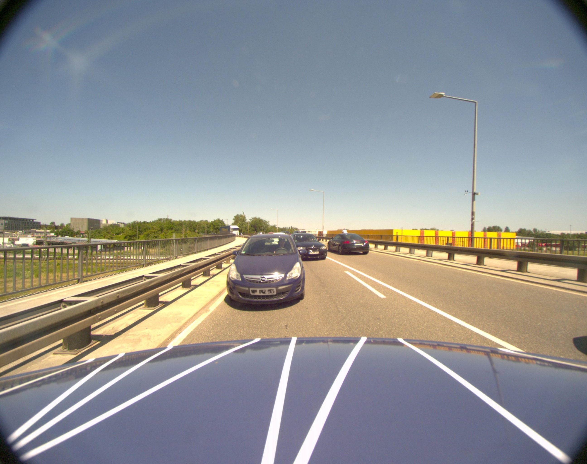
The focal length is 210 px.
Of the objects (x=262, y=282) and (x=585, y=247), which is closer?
(x=262, y=282)

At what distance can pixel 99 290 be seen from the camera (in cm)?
518

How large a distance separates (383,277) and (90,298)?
8056mm

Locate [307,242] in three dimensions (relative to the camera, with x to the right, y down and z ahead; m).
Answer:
(0.82, 0.48, 12.75)

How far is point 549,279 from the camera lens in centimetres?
611

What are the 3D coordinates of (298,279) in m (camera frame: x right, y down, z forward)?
(0.09, 0.93, 4.28)

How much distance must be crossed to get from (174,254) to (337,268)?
7.59 m

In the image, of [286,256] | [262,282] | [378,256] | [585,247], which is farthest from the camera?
[378,256]

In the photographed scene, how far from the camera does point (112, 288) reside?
5469 millimetres

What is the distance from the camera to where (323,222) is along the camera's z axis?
36704 mm

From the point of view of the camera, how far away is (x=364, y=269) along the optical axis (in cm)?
862

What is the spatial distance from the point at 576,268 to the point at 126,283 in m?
11.8

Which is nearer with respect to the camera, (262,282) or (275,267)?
(262,282)

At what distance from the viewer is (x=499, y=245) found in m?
9.73

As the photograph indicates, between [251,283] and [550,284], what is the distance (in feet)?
26.0

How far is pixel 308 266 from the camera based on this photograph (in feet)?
31.8

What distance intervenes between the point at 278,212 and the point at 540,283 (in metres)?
61.0

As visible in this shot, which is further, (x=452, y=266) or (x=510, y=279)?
(x=452, y=266)

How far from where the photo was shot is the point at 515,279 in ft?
20.5

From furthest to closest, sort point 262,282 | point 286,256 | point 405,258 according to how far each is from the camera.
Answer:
point 405,258 → point 286,256 → point 262,282

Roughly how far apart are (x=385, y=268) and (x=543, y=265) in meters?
4.34

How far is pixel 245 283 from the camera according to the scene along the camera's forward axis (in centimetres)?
384

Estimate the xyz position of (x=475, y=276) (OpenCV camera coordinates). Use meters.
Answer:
(6.18, 1.43, 7.03)
